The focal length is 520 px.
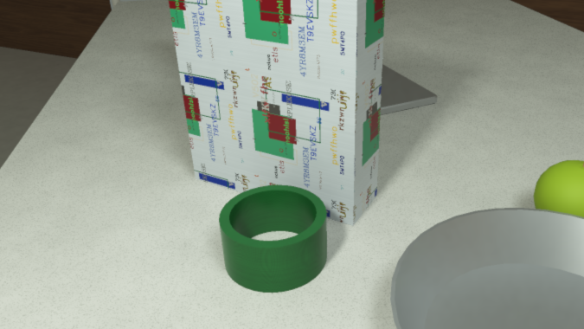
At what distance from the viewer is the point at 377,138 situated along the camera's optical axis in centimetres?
52.2

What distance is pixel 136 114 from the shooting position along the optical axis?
0.776 metres

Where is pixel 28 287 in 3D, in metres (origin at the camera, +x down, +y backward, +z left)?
(0.105, -0.466, 0.224)

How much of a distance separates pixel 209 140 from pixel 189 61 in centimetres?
8.8

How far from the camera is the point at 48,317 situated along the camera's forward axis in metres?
0.434

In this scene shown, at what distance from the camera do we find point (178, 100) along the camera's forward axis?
0.816 metres

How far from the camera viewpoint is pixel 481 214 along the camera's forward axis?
0.451 meters

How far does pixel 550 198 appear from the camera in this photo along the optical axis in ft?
1.519

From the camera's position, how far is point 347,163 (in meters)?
0.485

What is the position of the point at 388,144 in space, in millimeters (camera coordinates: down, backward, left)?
(-26, -665, -124)

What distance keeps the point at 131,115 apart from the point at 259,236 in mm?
360

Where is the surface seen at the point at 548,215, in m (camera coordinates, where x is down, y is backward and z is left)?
(0.045, -0.446, -0.226)

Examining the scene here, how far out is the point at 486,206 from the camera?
53.5 cm

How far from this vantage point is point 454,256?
0.441 meters
